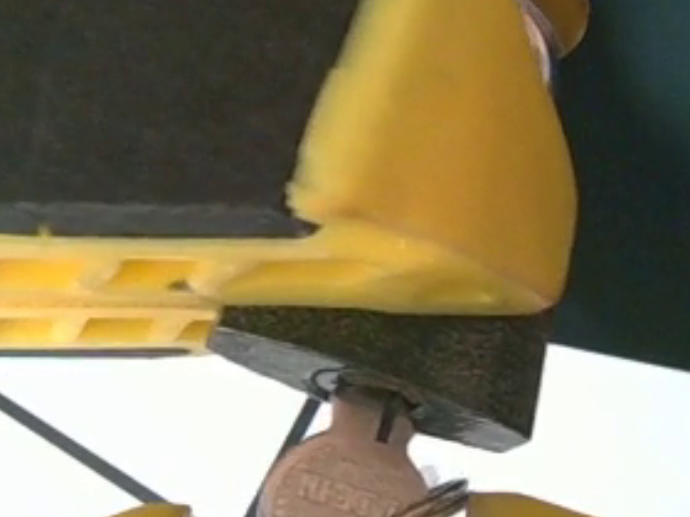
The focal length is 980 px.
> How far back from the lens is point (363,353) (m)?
0.09 meters.
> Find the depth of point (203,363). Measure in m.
0.26 meters.
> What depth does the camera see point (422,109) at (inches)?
3 inches.
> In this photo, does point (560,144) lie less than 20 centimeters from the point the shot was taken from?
Yes.
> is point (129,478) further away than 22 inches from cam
No.
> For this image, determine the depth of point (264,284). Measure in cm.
8 centimeters.
